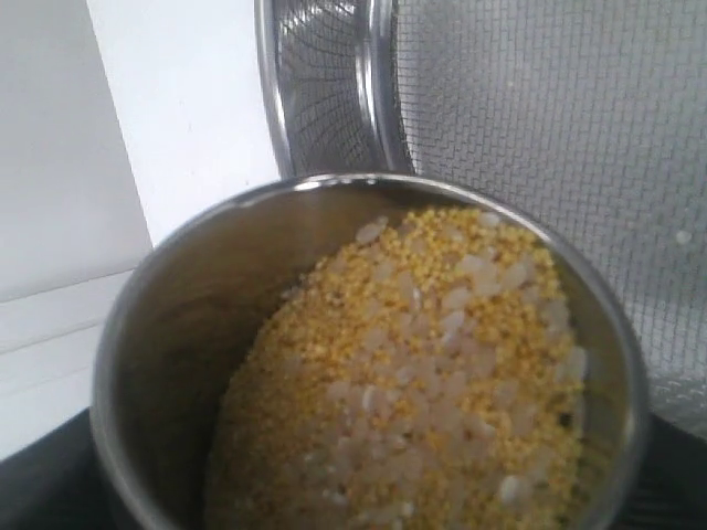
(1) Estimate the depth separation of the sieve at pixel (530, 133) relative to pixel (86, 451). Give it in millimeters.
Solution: 86 mm.
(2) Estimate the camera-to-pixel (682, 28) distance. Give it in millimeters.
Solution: 121 mm.
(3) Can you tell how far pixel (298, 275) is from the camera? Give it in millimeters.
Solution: 109 mm.
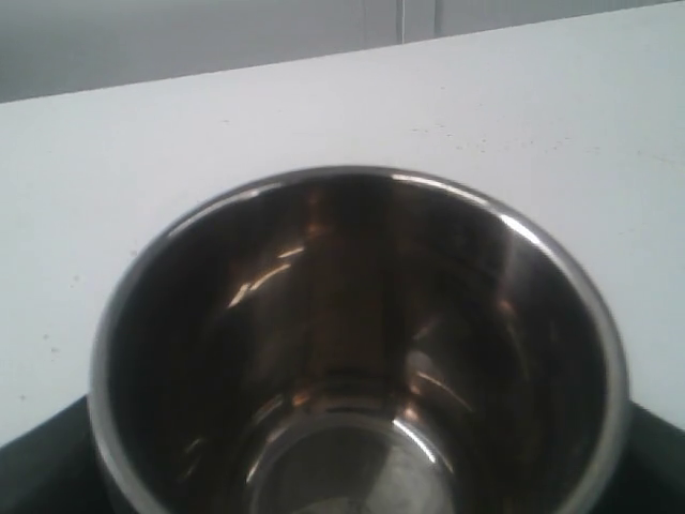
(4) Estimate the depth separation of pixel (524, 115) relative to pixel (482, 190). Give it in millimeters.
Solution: 51 mm.
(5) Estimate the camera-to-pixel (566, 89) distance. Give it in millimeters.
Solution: 370 mm.
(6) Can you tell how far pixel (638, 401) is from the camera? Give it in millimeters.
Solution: 204 mm.
